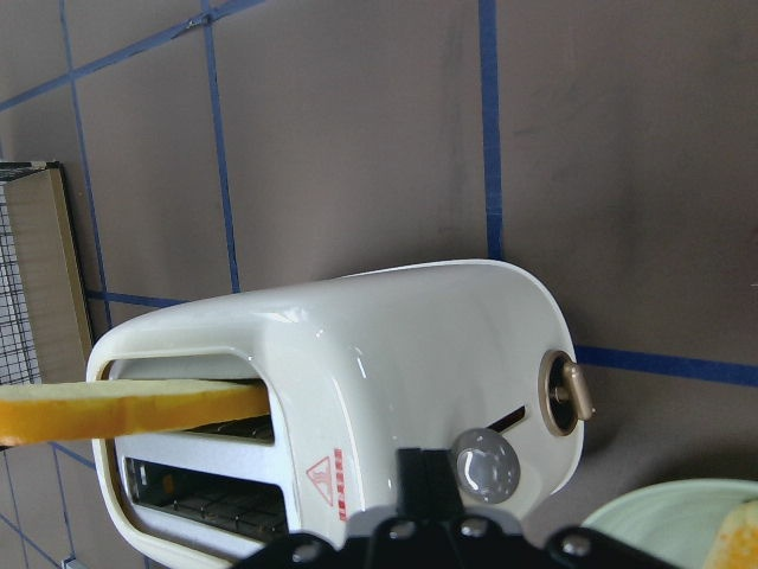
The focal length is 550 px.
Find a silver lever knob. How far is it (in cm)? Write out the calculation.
Location: (489, 464)
Edge pixels: (474, 430), (498, 503)
Size in pixels = sqrt((498 - 474)**2 + (503 - 430)**2) = 77 px
Physical size ~ 2.4 cm
Distance = focal length * physical size / size in pixels = 550 * 2.4 / 77 = 17.1 cm
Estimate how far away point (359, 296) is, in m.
0.205
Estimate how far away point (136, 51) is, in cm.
50.5
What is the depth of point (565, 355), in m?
0.262
